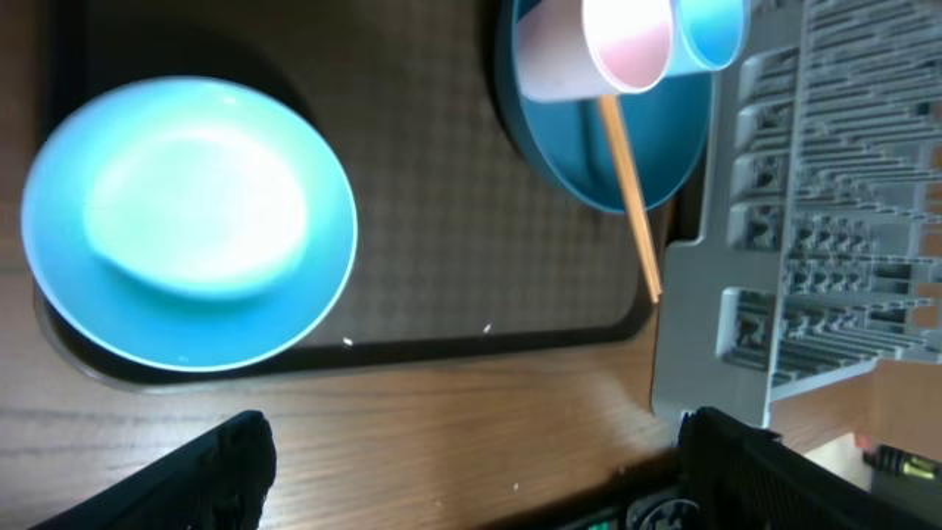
Q: The small light-blue bowl at (x=181, y=326), relative to the gripper: left side or right side? Answer in JSON.
A: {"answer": "left"}
Q: If the end effector travels 7 centimetres straight along where it's pointed, does it stop short of the black tray at (x=165, y=46)? Answer in JSON.
A: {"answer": true}
Q: How much do the fingers need to go left or right to get in line with the black tray at (x=165, y=46) (centimeters)? Answer in JSON. Positive means right.
A: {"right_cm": -14.2}
Q: If we only count the gripper's forward direction, how far is the small light-blue bowl at (x=181, y=326) from the fingertips (centimeters)? Answer in JSON.
A: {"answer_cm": 11.0}
Q: In image space from the wrist cam, does the gripper go up or down toward the black tray at (x=165, y=46)? Answer in JSON.
A: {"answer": "up"}
